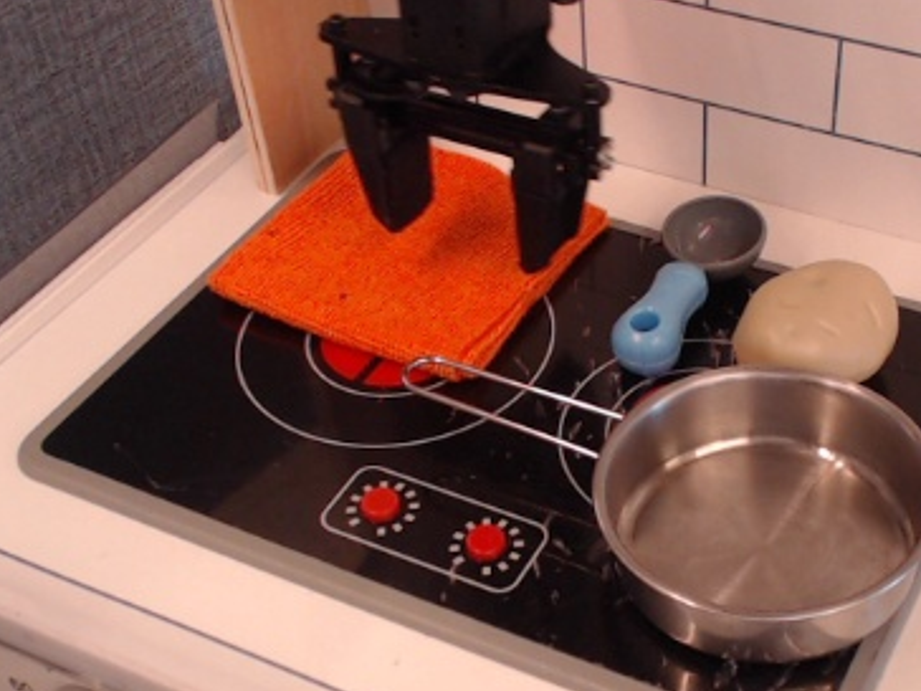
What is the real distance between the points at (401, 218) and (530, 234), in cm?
5.8
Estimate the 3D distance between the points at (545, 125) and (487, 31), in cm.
3.3
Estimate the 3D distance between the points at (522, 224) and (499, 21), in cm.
6.3
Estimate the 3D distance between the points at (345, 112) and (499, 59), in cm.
5.8
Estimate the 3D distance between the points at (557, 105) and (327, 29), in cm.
8.6
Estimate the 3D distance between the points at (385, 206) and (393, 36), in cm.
5.7
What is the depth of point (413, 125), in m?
0.497
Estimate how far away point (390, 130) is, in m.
0.502
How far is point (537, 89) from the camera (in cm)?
46.2
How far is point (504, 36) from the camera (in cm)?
46.9
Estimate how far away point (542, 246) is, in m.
0.493
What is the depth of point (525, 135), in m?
0.478
